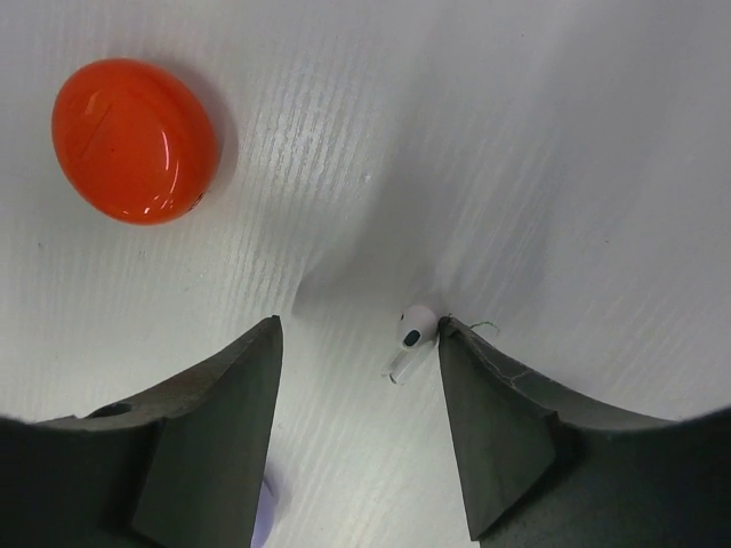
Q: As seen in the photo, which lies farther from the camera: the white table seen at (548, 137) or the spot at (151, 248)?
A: the spot at (151, 248)
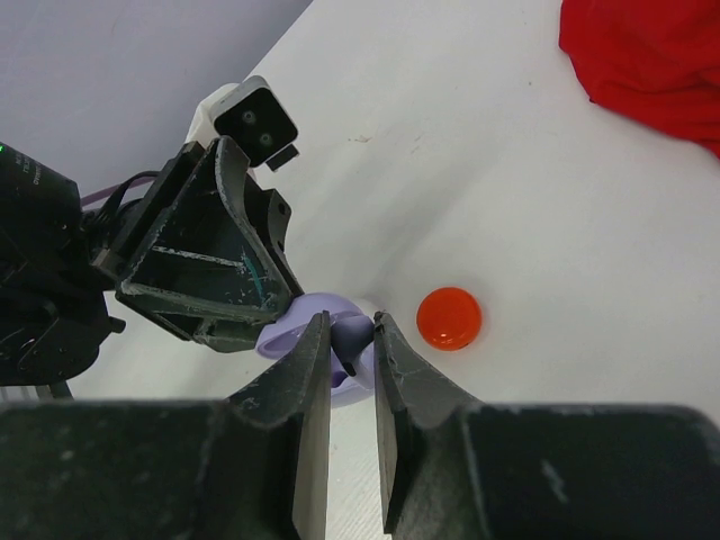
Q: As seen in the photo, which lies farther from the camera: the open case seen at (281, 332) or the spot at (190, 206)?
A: the spot at (190, 206)
